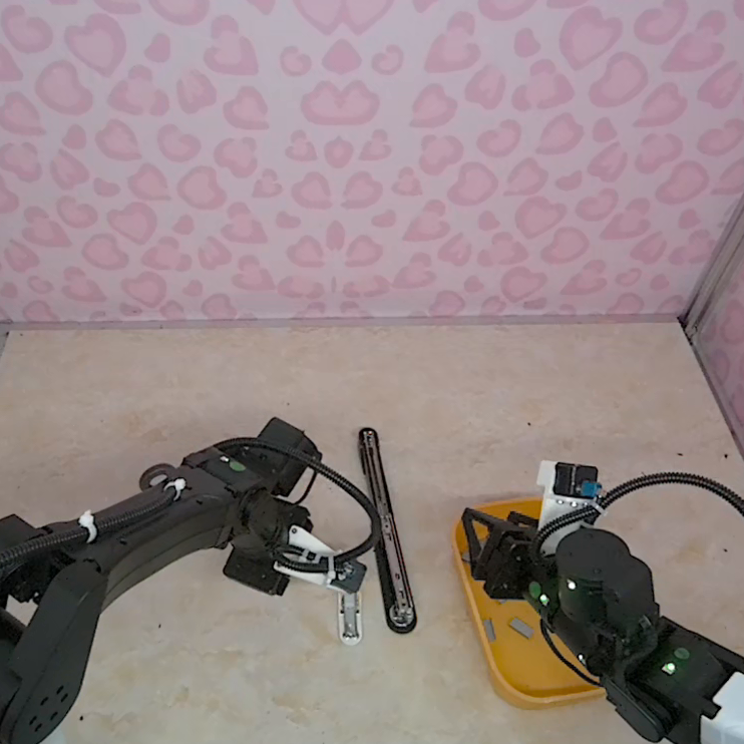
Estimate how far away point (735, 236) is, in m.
1.119
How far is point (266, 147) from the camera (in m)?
1.034
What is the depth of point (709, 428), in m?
1.106
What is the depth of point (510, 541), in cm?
70.1
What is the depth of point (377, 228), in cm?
113.4
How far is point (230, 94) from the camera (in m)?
0.977
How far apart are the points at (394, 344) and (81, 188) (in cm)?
53.0
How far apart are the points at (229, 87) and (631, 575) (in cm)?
74.6
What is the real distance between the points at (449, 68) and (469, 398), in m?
0.464
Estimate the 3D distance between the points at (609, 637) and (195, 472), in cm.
36.5
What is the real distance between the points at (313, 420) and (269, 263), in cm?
26.2
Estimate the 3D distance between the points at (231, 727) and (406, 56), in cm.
83.0
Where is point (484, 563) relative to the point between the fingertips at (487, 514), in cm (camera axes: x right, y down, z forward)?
-2.4, 3.3, -8.2
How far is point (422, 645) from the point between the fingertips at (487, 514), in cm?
20.1
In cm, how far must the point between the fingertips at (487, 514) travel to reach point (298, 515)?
20.6
